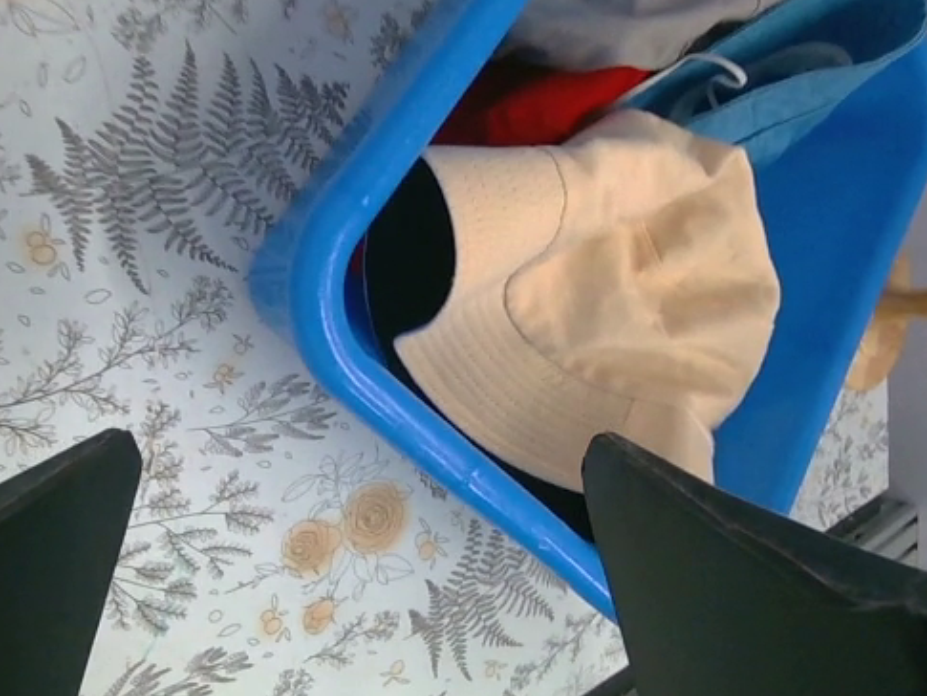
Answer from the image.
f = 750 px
### how far is the blue bin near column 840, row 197 off the gripper centerline, left or right in centimetres? Roughly is fine. Say it as you would aloud.
right: thirty centimetres

### What's the remaining forward stroke to the blue bin in centimetres? Roughly is fine. Say it as you would aloud.
twenty-nine centimetres

